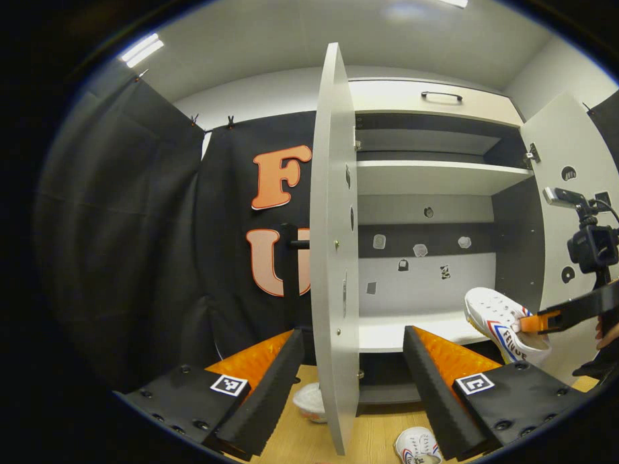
### Camera-to-surface at column 277, row 283 range? Give it in centimetres. No need to be exact.
82

### Who is nearer to the camera, the surface at column 444, row 89 or the surface at column 274, row 125?
surface at column 444, row 89

### By how much does the camera's distance to the surface at column 187, row 255 exceed its distance to the surface at column 369, row 206? Give it in centimetres. No need to be exact.
24

### What's the camera depth reading for the surface at column 390, row 342? Give it in centimetres. No need to be exact.
37

### For this image, determine the depth of the surface at column 422, row 305. Give it in centimetres. No need to be exact.
56

